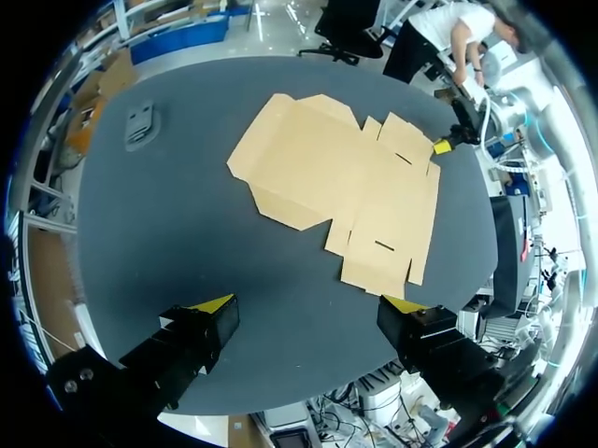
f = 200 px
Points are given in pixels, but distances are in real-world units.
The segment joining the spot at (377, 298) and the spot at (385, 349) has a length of 11.3 cm.
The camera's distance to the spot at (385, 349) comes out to 30.2 cm.
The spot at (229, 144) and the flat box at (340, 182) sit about 19.1 cm from each other.
